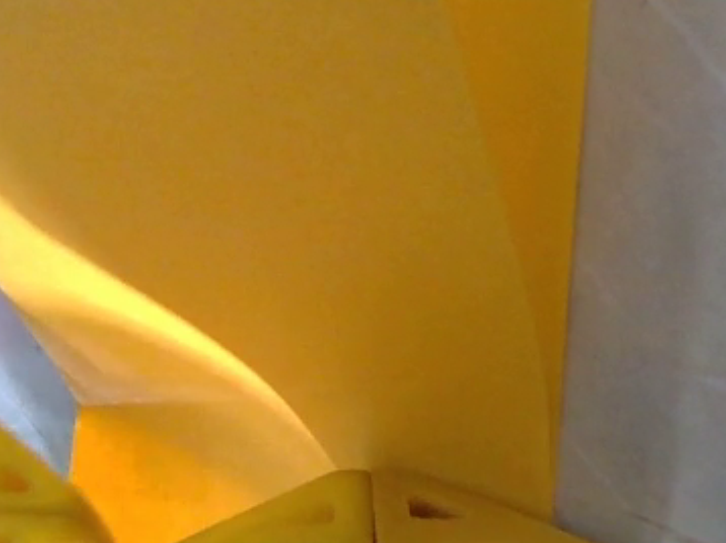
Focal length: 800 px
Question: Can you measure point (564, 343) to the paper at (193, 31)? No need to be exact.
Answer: 4 centimeters

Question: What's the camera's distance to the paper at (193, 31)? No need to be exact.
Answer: 7 centimeters

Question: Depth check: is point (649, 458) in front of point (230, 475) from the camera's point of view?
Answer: yes

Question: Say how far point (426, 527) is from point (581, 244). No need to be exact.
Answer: 3 centimeters

